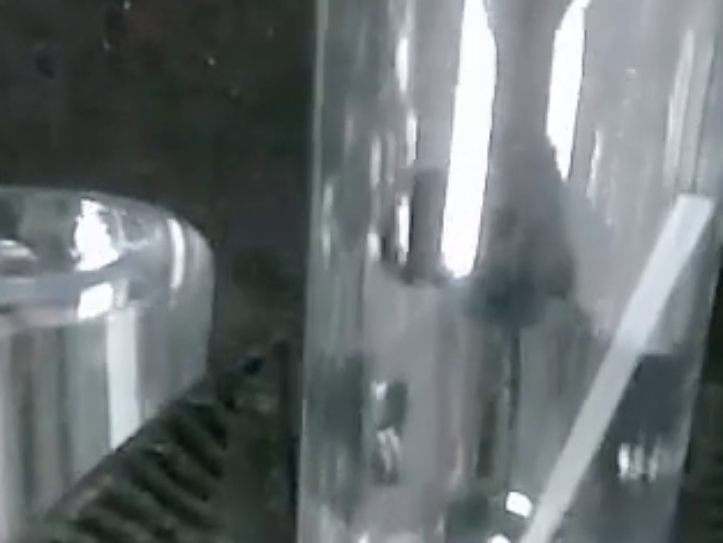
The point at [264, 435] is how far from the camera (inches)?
4.6 in
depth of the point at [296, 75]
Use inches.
4.9 in
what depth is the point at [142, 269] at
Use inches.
5.0 in
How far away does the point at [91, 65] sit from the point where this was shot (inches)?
4.9 in
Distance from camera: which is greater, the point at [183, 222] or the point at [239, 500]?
The point at [183, 222]
